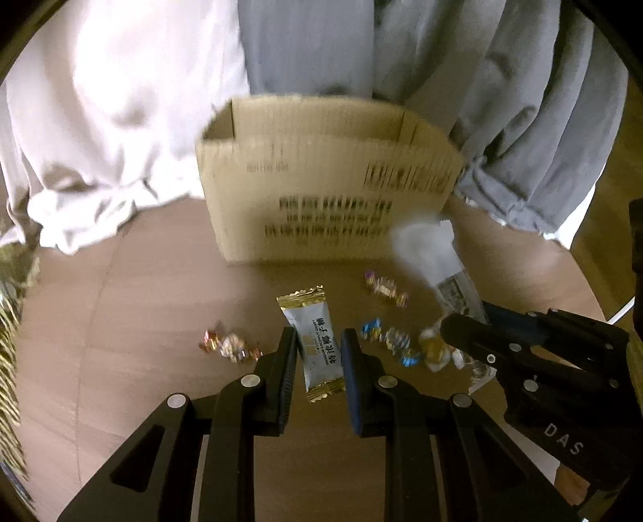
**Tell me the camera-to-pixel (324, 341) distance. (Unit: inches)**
4.6 in.

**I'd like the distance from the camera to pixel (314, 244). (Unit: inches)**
10.1 in.

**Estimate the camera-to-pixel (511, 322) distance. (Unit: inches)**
4.4 in.

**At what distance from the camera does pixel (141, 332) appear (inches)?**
8.2 in.

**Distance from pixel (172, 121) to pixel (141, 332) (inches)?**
10.0 in.

